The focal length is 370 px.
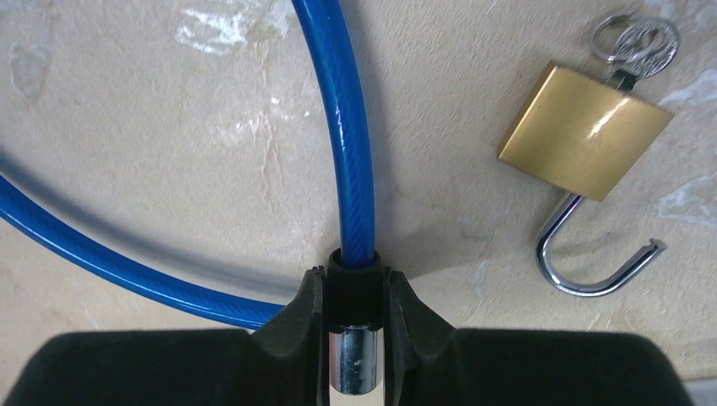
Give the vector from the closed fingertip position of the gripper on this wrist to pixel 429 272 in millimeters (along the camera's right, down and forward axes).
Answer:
(29, 1, 3)

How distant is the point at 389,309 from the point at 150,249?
0.128m

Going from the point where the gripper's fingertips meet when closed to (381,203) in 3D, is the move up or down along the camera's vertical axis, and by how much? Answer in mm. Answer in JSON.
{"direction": "up", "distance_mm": 28}

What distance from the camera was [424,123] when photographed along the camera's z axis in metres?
0.123

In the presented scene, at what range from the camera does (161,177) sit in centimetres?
14.9

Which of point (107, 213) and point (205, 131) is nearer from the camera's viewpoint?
point (205, 131)

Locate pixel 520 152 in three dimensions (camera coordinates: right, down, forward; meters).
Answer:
(0.048, -0.017, 0.113)

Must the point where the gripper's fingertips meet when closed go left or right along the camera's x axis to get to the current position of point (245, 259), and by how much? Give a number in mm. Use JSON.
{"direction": "left", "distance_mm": 51}

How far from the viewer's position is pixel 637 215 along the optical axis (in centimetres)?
12.7

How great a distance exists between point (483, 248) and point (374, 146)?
0.058 meters

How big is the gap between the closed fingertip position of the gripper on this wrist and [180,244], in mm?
83

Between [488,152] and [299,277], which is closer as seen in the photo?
[488,152]

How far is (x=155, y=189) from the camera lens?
15.2 centimetres

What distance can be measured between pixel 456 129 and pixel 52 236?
0.166 m

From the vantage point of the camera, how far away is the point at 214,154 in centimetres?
14.0

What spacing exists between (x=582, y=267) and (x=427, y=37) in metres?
0.103

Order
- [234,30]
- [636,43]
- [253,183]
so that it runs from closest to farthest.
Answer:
[636,43] → [234,30] → [253,183]

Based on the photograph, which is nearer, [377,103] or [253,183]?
[377,103]

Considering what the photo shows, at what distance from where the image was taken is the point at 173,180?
0.488 feet

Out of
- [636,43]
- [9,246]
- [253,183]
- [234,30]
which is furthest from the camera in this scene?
[9,246]

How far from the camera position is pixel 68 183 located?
157 mm

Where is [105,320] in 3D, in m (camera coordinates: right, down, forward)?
(-0.142, 0.061, 0.198)

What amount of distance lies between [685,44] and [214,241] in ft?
0.581

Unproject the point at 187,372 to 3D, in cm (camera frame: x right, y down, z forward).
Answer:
(-1.5, 1.4, 3.2)

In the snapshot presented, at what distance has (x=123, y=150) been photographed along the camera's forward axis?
5.73 inches

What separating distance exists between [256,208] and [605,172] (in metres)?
0.124

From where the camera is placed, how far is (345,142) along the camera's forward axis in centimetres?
11.0
